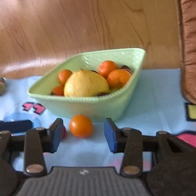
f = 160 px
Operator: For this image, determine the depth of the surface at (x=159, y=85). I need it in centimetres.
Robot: approx. 26.4 cm
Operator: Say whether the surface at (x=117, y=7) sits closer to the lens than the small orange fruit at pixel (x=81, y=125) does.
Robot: no
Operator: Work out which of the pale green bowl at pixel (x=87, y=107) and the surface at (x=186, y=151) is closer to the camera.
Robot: the surface at (x=186, y=151)
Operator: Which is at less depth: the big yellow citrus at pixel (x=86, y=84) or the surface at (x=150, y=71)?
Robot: the big yellow citrus at pixel (x=86, y=84)
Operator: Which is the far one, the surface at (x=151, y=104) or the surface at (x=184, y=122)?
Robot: the surface at (x=151, y=104)
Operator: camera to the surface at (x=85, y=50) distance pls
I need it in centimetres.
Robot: approx. 40.4 cm
